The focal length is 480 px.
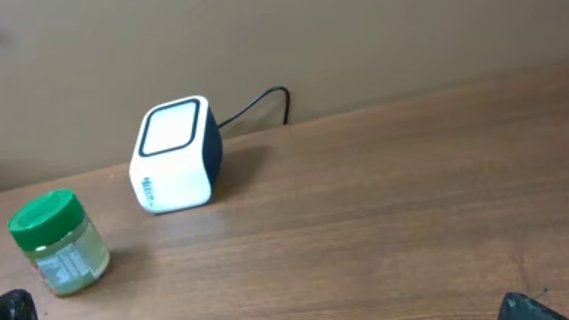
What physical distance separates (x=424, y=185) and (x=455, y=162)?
0.042 metres

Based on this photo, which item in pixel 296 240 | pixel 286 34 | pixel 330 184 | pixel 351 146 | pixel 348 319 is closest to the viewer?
pixel 348 319

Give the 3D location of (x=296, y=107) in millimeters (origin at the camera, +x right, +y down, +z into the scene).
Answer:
(16, -71, 643)

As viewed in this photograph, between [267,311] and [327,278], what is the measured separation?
53mm

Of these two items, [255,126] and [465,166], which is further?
[255,126]

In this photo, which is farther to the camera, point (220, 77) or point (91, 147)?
point (91, 147)

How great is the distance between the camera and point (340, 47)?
59.4cm

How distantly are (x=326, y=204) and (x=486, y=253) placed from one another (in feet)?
0.502

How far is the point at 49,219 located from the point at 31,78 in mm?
334

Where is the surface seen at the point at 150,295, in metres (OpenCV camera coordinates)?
(-0.118, 0.119, 0.419)

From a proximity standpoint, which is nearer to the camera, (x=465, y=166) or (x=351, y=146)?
(x=465, y=166)

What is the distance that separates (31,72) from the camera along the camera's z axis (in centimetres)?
65.8

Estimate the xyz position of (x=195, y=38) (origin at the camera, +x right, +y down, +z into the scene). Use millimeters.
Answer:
(-115, -157, 608)

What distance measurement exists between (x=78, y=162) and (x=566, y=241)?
0.651 m

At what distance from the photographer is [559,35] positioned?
55.9 centimetres

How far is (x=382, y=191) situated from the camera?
1.477 feet

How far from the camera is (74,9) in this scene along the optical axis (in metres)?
0.604

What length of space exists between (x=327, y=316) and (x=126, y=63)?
45.3 cm

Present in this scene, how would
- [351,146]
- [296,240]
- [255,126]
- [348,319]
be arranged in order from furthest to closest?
[255,126]
[351,146]
[296,240]
[348,319]

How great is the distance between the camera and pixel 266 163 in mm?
570

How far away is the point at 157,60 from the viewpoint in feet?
2.063

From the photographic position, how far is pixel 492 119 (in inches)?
19.72

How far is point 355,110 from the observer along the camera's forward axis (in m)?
0.617
